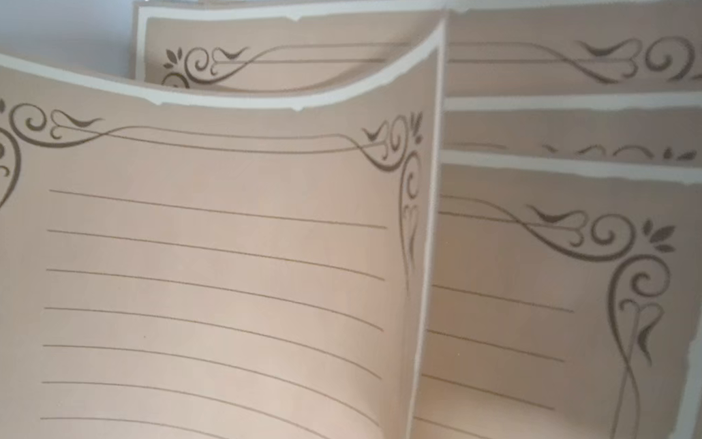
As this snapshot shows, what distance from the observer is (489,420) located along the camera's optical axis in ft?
0.392

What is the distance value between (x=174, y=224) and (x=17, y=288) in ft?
0.173

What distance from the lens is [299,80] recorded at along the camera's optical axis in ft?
0.474

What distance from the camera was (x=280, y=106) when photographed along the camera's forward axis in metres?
0.145

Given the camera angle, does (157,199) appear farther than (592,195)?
Yes

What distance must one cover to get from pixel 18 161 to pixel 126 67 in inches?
1.75

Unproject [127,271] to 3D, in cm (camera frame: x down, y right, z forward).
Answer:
(1.7, -7.5, 15.0)

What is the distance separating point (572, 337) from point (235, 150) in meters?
0.108

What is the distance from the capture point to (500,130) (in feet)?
0.407

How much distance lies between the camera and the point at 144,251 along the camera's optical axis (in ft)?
0.493

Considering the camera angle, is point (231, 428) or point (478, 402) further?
point (231, 428)

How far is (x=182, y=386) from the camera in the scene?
0.491ft

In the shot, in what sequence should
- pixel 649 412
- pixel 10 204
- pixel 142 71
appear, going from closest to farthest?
pixel 649 412
pixel 10 204
pixel 142 71

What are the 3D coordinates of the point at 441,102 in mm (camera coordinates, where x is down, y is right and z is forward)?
(-28, 24, 128)

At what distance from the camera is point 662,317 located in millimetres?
106

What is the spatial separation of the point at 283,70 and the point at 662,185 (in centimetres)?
10.4

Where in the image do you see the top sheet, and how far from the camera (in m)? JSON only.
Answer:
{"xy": [186, 337], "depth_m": 0.150}

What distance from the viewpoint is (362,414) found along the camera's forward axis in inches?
5.15
